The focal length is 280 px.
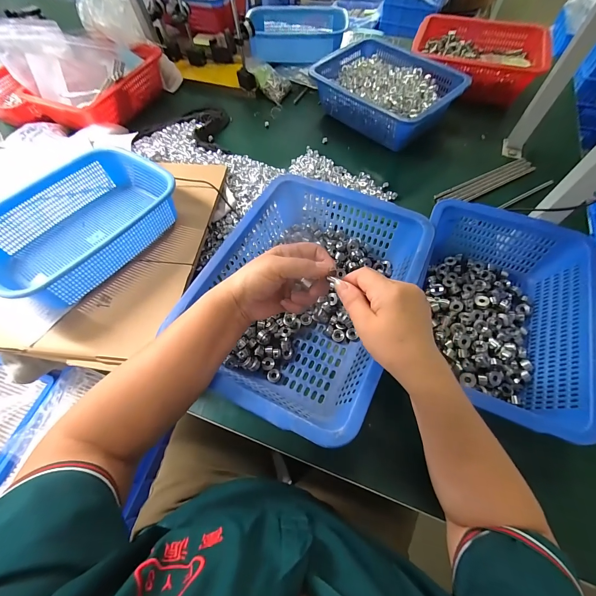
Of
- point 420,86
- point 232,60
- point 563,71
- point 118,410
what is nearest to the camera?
point 118,410

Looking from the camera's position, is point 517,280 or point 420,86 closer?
point 517,280

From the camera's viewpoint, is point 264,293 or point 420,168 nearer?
point 264,293

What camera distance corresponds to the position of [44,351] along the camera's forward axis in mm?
397

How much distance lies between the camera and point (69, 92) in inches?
25.59

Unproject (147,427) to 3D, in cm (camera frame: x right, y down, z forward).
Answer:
(-14.7, 12.6, 27.8)

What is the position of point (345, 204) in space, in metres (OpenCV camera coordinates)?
(0.078, -0.155, 0.472)

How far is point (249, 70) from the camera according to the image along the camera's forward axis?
0.75 meters

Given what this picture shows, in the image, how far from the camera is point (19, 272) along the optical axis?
17.73 inches

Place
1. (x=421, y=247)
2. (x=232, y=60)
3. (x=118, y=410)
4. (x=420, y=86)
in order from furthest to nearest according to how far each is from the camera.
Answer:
1. (x=232, y=60)
2. (x=420, y=86)
3. (x=421, y=247)
4. (x=118, y=410)

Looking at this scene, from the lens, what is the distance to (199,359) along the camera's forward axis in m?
0.30

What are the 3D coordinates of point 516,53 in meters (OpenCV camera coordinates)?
(0.585, -0.654, 0.761)

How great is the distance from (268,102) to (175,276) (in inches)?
24.96

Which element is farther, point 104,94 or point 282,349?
point 104,94

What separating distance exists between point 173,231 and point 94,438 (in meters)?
0.36

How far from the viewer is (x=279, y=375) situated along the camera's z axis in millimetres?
428

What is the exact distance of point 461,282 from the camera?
1.566 ft

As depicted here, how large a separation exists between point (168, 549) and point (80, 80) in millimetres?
917

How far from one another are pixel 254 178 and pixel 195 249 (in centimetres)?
22.7

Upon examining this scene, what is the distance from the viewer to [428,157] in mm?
656

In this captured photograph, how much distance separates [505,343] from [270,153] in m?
0.84

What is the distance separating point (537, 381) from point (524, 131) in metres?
0.56

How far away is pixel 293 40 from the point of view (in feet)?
2.63
